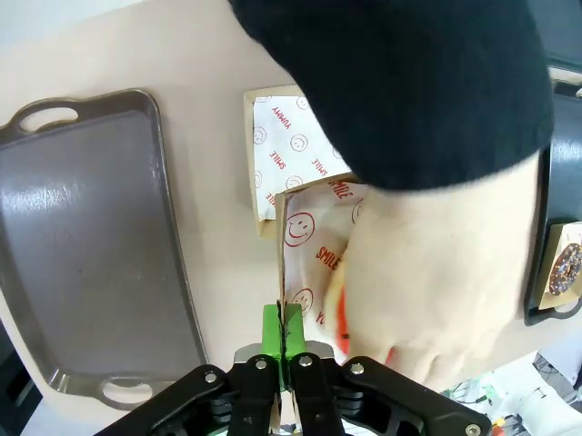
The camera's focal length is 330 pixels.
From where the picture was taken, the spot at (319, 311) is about 17.6 cm away.
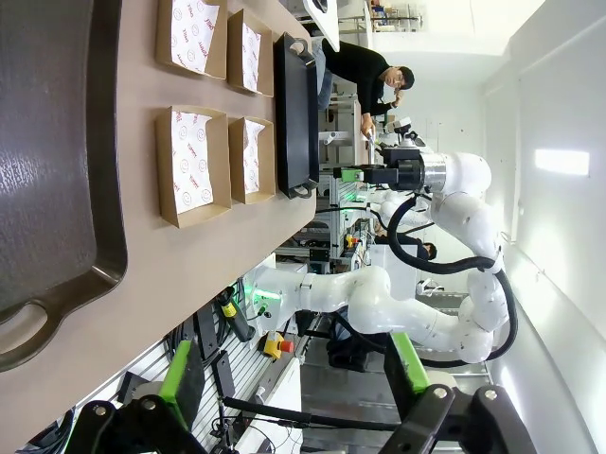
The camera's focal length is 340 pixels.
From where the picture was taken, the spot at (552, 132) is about 247.8 cm away.
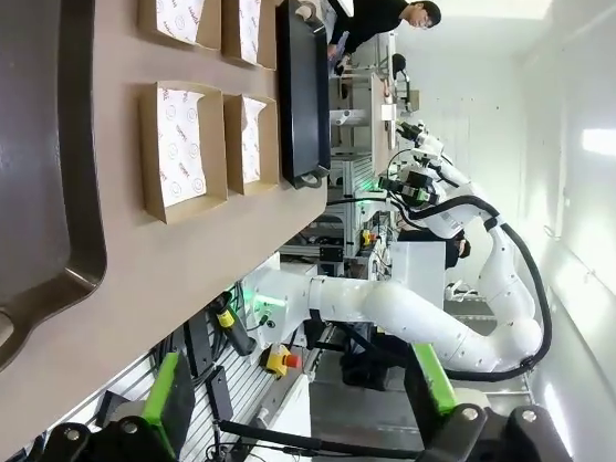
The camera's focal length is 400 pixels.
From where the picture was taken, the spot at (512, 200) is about 453.3 cm away.
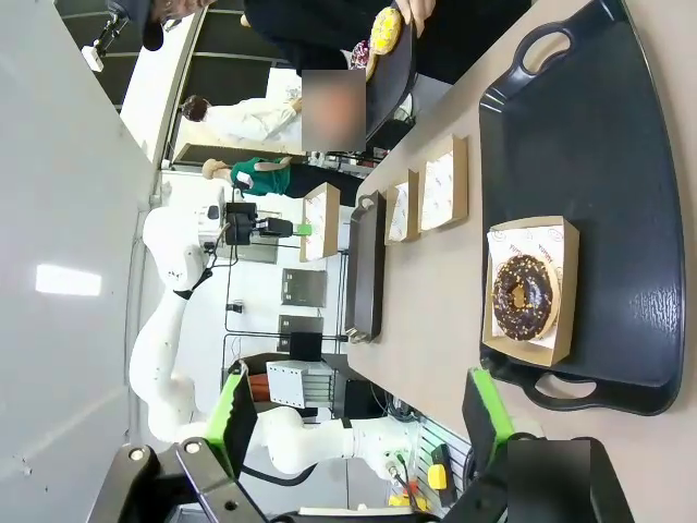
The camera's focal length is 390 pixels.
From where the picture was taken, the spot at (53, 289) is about 214.8 cm away.
